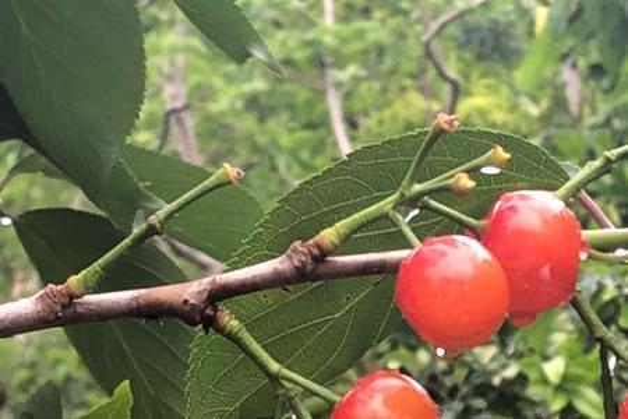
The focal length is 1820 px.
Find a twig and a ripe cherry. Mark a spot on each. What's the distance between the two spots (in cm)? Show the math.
Twig: pixel (140, 236), depth ≈ 17.8 cm
Ripe cherry: pixel (535, 250), depth ≈ 16.8 cm
Offset in the image plane ≈ 3.7 cm
Depth offset = 17.8 − 16.8 = 1.0 cm
Total distance = √(offset in the image plane² + depth offset²) = √(3.7² + 1.0²) = 3.8 cm
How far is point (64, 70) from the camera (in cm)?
23.0
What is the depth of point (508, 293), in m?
0.167
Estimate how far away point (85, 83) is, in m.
0.230
